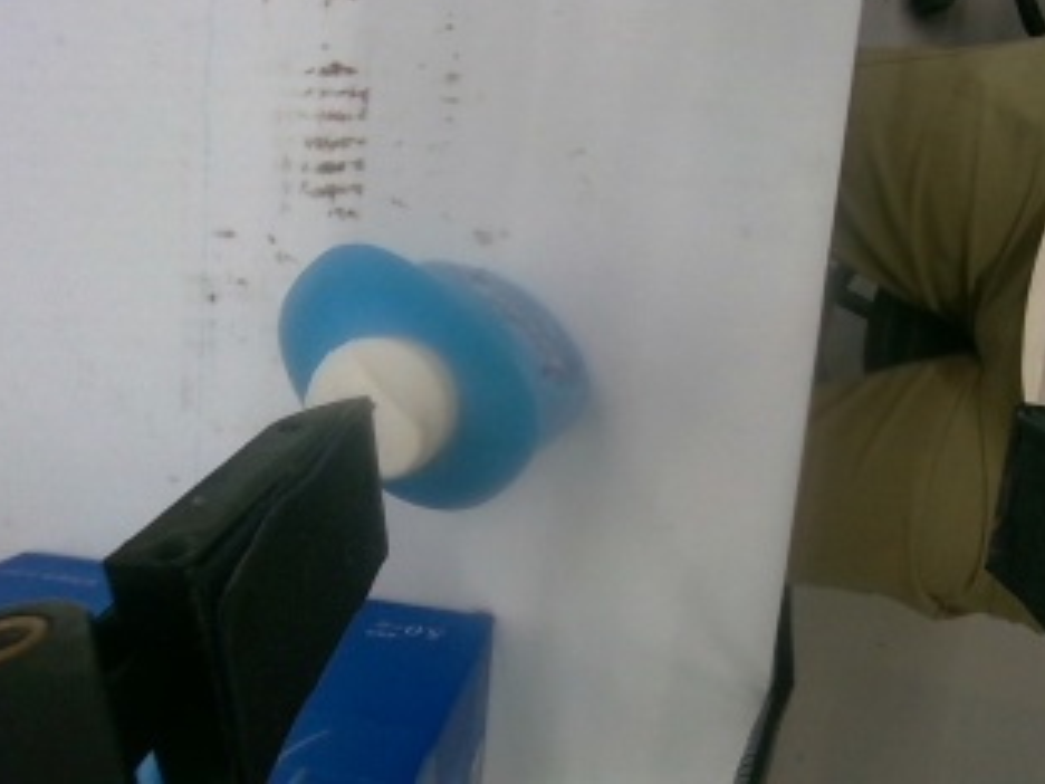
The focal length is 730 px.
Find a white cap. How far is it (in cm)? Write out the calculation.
Position in the image: (383, 370)
Edges: (338, 348), (440, 445)
Apparent size = √((440 - 338)² + (445 - 348)²) = 141 px
Real size ≈ 3.2 cm
Distance from the camera = focal length × real size / apparent size = 730 × 3.2 / 141 = 16.6 cm
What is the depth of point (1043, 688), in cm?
100.7
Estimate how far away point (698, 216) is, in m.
0.343
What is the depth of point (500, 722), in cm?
37.0
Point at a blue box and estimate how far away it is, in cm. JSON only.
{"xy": [390, 728], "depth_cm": 26.4}
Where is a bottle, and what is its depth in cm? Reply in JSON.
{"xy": [427, 340], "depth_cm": 17.5}
